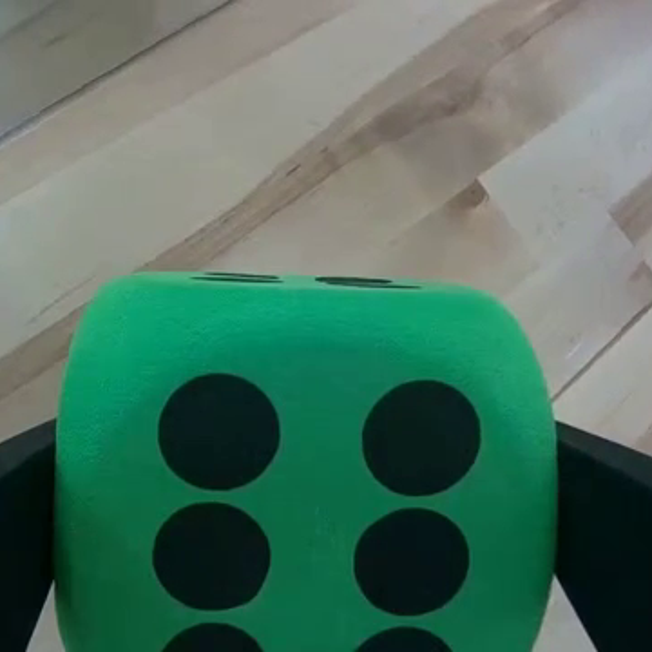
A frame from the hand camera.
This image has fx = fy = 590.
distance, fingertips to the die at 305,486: 0.028 metres
